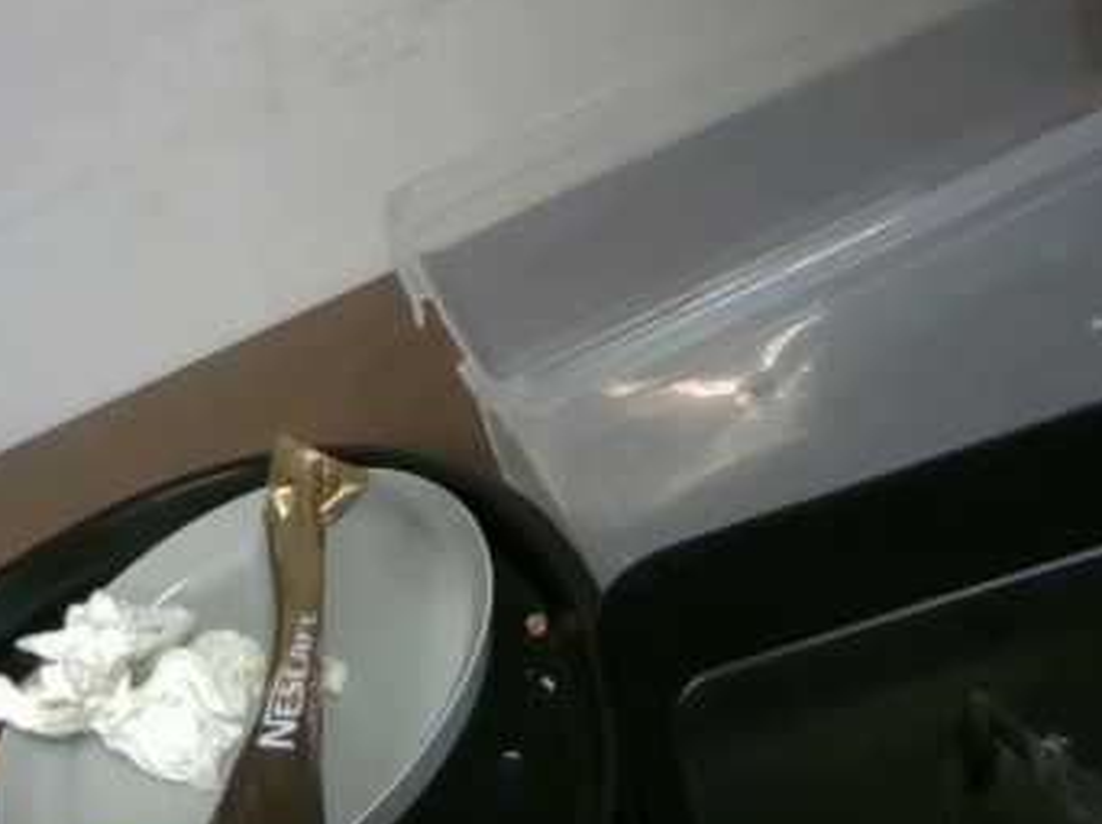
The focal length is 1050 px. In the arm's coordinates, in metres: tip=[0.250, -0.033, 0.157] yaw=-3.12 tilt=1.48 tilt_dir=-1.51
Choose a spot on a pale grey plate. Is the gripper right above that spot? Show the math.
Pale grey plate: pixel (75, 806)
Spot straight below the gripper: below the image
Gap right in the image ≈ -0.200 m
Gap up in the image ≈ 0.159 m
Image right, in the arm's axes = (cos(yaw), sin(yaw)) = (cos(-3.12), sin(-3.12)) = (-1.000, -0.022)
Image up, in the arm's axes = (-sin(yaw), cos(yaw)) = (0.022, -1.000)
Move = gap right * image right + gap up * image up = -0.200 * (-1.000, -0.022) + 0.159 * (0.022, -1.000) = (0.203, -0.155) m
New position = tip + move = (0.250, -0.033) + (0.203, -0.155) = (0.453, -0.188) m
Distance to move = sqrt(0.203^2 + (-0.155)^2) = 0.255 m
Lined up (within 0.02 m)? 0.255 >= 0.02, so no
